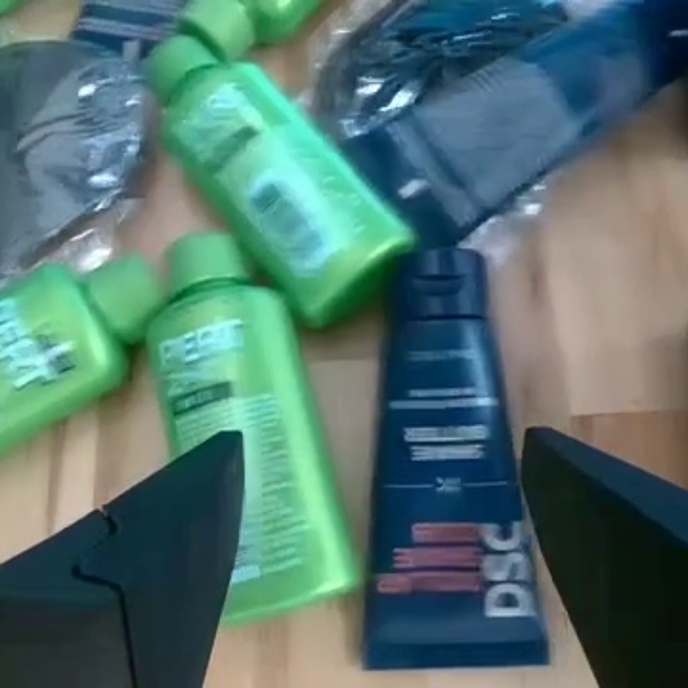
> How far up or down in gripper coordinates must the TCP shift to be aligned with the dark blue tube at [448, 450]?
down 0.021 metres
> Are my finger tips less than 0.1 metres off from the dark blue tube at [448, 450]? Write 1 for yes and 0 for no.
1
